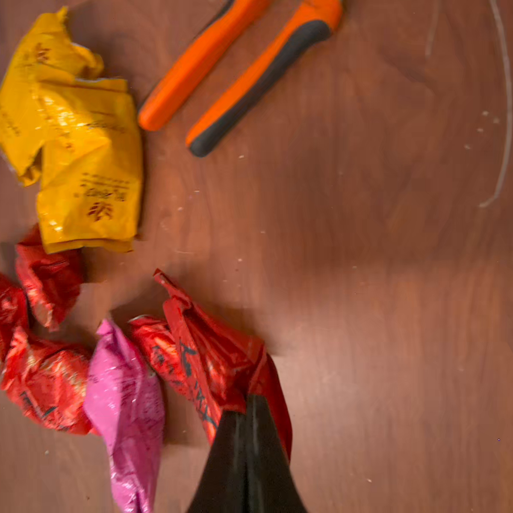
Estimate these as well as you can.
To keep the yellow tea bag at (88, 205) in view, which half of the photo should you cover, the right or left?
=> right
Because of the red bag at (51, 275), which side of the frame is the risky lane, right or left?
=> left
